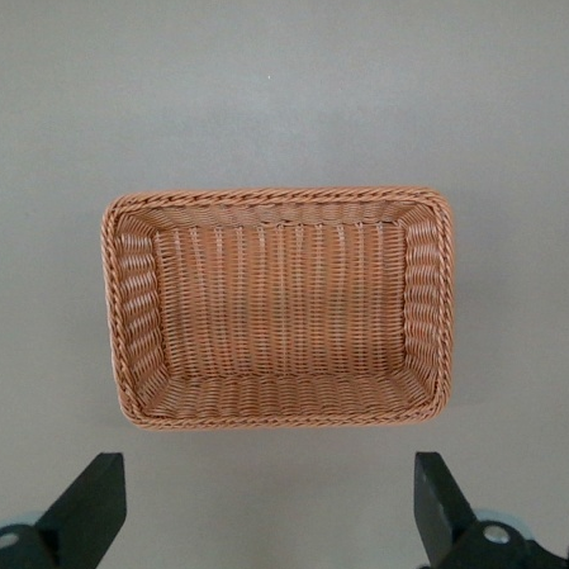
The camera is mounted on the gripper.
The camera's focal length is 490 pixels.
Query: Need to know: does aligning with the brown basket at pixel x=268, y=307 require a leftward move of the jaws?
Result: yes
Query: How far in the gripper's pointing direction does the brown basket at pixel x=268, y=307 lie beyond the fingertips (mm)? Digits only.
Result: 381
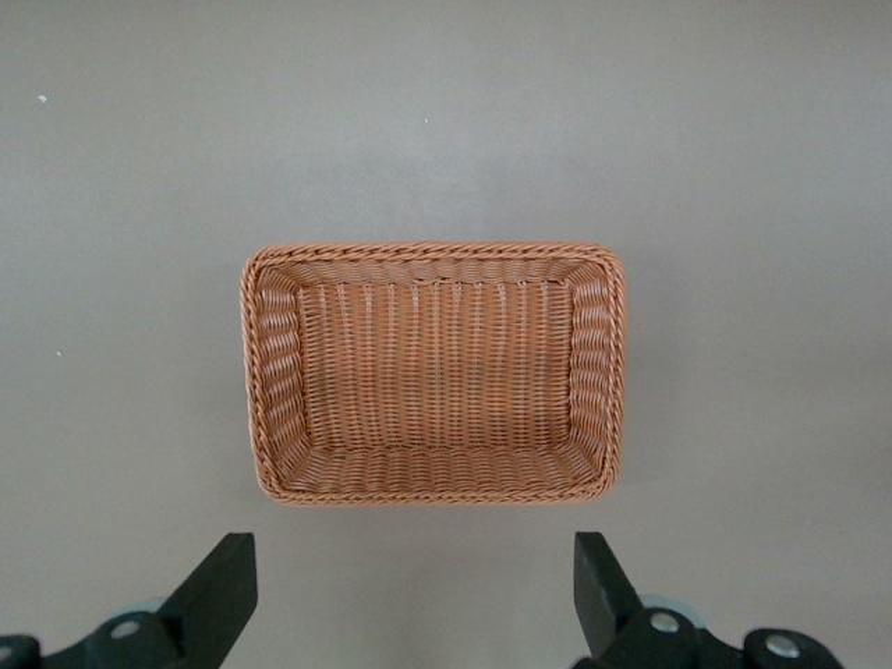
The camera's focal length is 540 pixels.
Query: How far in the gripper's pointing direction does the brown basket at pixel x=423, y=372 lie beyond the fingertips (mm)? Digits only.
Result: 382
